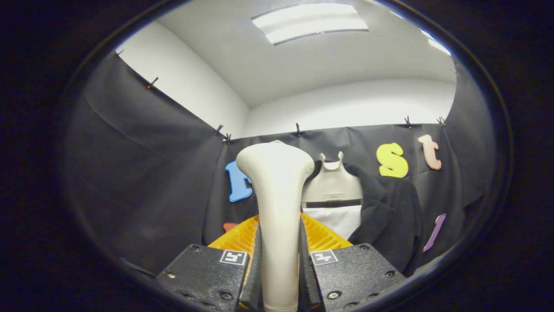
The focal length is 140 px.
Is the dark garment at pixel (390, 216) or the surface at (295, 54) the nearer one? The dark garment at pixel (390, 216).
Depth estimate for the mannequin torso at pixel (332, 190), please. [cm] 28.3cm.
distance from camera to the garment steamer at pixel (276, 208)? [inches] 4.4in.
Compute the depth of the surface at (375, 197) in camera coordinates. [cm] 20.9cm.
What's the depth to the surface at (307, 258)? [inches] 2.4in.
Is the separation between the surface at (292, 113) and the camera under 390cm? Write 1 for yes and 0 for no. 1
